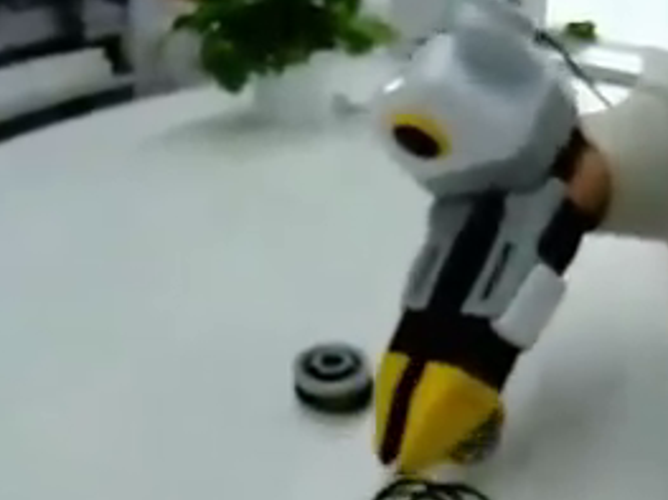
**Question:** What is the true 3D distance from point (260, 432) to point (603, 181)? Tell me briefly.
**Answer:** The actual distance between point (260, 432) and point (603, 181) is close to 8.1 in.

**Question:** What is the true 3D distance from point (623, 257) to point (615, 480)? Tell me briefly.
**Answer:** The actual distance between point (623, 257) and point (615, 480) is close to 10.7 in.

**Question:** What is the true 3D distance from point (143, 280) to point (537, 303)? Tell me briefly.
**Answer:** The actual distance between point (143, 280) and point (537, 303) is close to 12.3 in.

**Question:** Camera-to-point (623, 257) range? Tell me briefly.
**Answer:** Relative to the camera, point (623, 257) sits at a depth of 17.0 in.

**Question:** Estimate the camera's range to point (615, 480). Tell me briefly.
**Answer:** The distance between the lens and point (615, 480) is 8.4 in.

